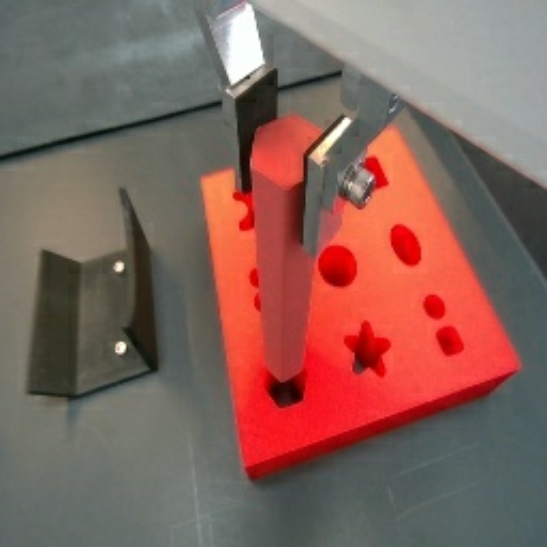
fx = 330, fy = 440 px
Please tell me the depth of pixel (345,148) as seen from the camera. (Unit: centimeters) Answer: 11.2 cm.
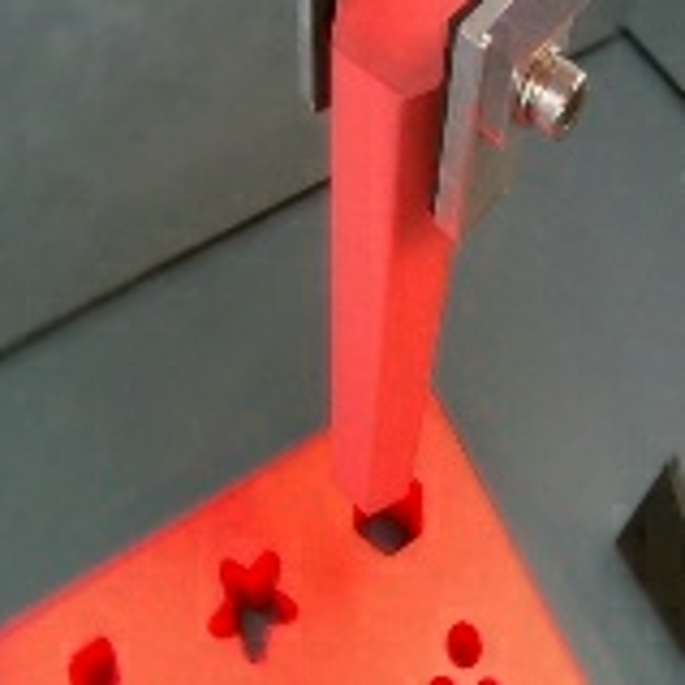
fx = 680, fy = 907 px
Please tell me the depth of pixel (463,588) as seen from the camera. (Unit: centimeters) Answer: 31.1 cm.
